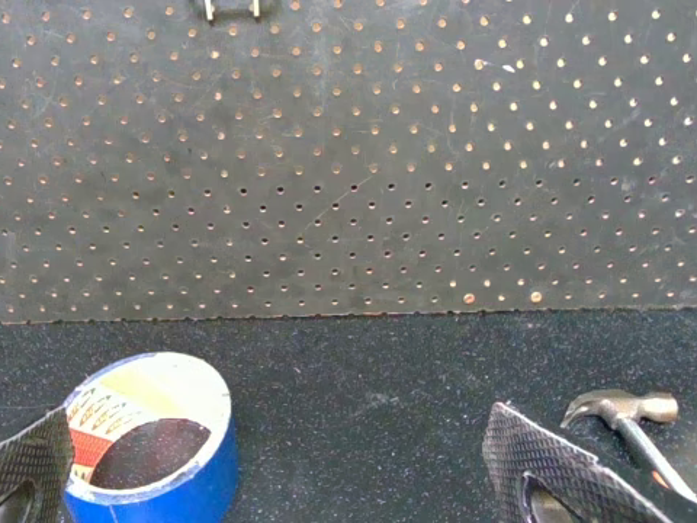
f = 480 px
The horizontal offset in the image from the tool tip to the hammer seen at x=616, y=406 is 19cm right.
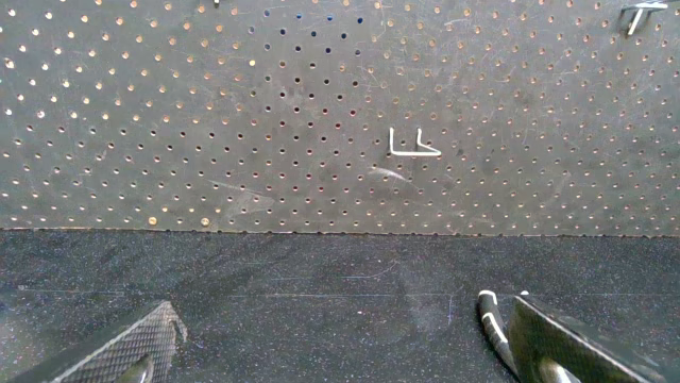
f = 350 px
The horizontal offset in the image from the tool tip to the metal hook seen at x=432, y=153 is 8cm right.
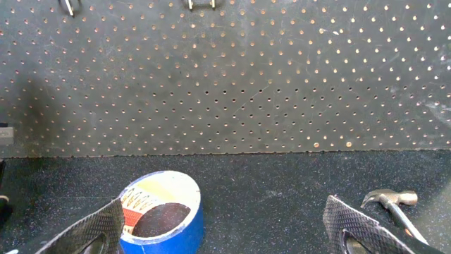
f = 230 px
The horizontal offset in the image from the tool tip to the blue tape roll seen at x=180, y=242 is 4cm left.
